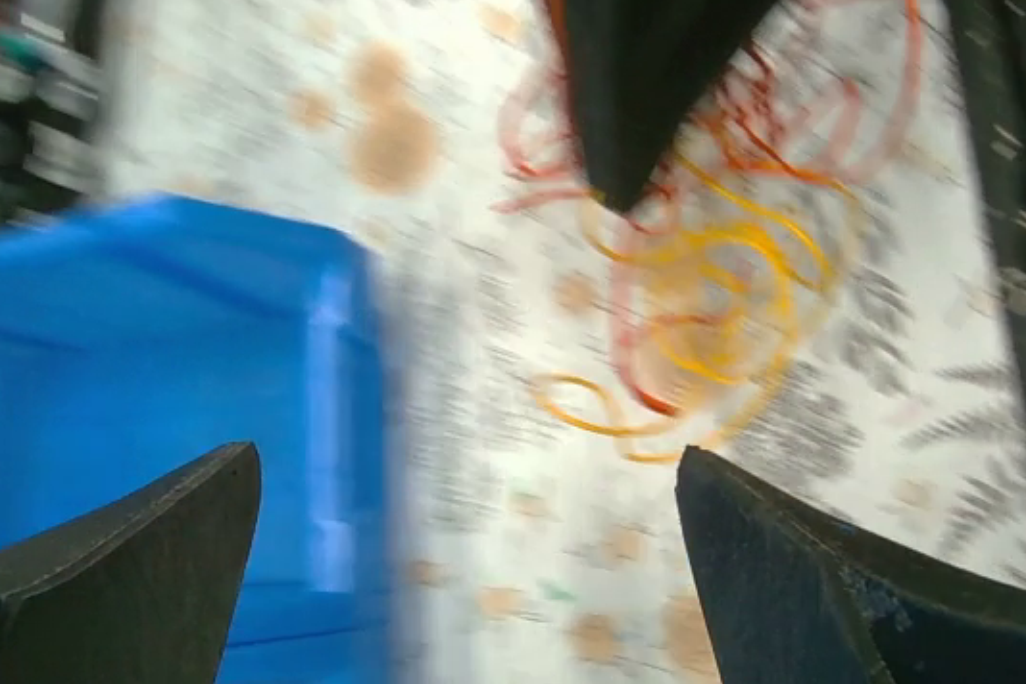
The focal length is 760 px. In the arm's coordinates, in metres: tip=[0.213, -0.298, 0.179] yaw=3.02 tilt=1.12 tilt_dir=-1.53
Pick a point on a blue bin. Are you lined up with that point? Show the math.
Blue bin: pixel (64, 360)
Spot straight below the gripper: (605, 502)
Error right in the picture ≈ -0.289 m
Error up in the picture ≈ 0.079 m
Picture right, in the arm's axes = (cos(yaw), sin(yaw)) = (cos(3.02), sin(3.02)) = (-0.993, 0.121)
Picture up, in the arm's axes = (-sin(yaw), cos(yaw)) = (-0.121, -0.993)
Move = error right * picture right + error up * picture up = -0.289 * (-0.993, 0.121) + 0.079 * (-0.121, -0.993) = (0.277, -0.113) m
New position = tip + move = (0.213, -0.298) + (0.277, -0.113) = (0.490, -0.411) m
Length of the move = sqrt(0.277^2 + (-0.113)^2) = 0.299 m
Lined up (within 0.02 m)? 0.299 >= 0.02, so no
